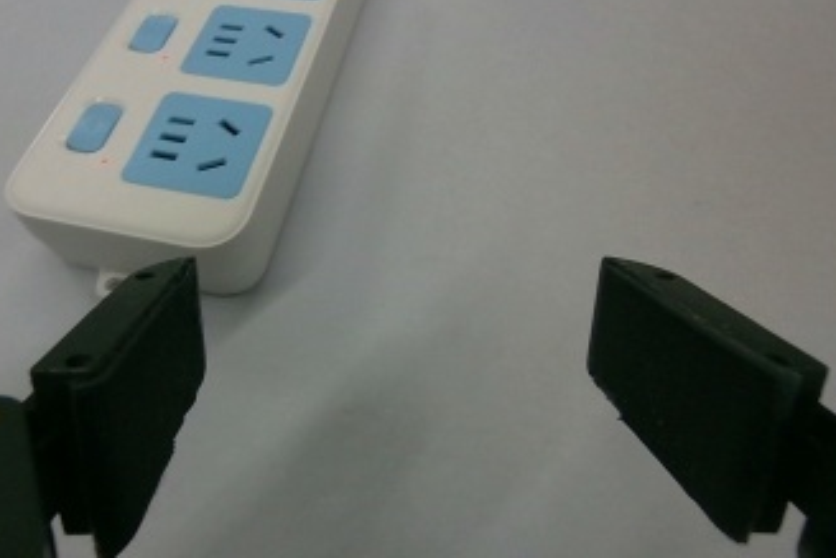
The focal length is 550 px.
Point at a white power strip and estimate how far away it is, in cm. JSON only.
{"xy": [154, 182], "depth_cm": 14.7}
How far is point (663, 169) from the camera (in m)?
0.180
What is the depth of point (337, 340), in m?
0.153
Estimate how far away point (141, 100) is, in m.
0.163
